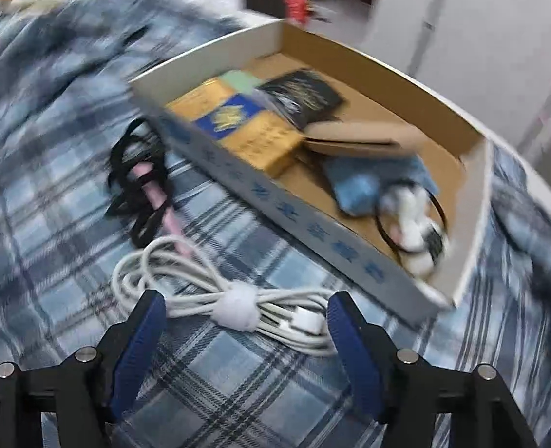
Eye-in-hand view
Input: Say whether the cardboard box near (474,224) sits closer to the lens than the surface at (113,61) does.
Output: yes
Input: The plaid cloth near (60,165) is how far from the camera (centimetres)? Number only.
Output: 17.5
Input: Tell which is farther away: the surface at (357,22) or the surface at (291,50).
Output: surface at (357,22)
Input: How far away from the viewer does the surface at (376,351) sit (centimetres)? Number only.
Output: 8.0
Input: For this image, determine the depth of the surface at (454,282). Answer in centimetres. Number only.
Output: 13.7
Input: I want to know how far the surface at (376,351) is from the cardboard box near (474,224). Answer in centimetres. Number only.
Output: 13.3
